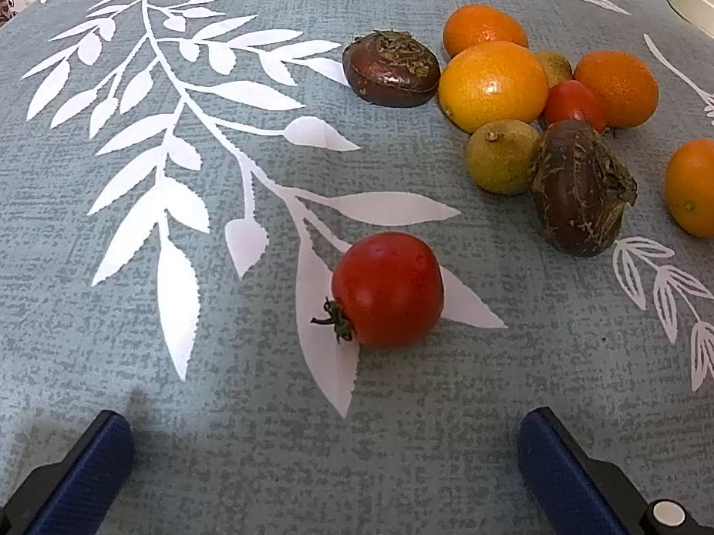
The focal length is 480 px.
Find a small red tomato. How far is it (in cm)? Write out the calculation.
Location: (385, 301)
Endpoints: (364, 346), (411, 235)
Apparent size = sqrt((411 - 364)^2 + (346 - 235)^2) = 121 px
Real size ≈ 3.0 cm
Depth = focal length * real size / apparent size = 480 * 3.0 / 121 = 11.9 cm
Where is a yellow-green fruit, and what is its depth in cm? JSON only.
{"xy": [500, 152], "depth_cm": 14.2}
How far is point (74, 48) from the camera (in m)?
0.23
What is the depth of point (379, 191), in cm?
15.7
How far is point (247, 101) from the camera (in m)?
0.19
